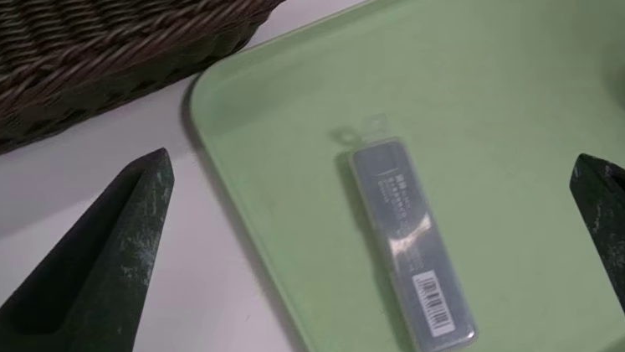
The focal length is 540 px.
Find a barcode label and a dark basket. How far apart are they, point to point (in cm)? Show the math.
Barcode label: pixel (426, 282), depth: about 29.7 cm
Dark basket: pixel (13, 2), depth: about 34.2 cm
Difference across the image: about 30.7 cm
Depth difference = 34.2 - 29.7 = 4.5 cm
Distance = sqrt(difference across the image^2 + depth difference^2) = sqrt(30.7^2 + 4.5^2) = 31.0 cm
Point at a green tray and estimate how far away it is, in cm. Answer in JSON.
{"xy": [489, 54], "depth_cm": 36.7}
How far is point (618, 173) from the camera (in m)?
0.108
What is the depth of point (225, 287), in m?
0.304
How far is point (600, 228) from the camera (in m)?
0.111
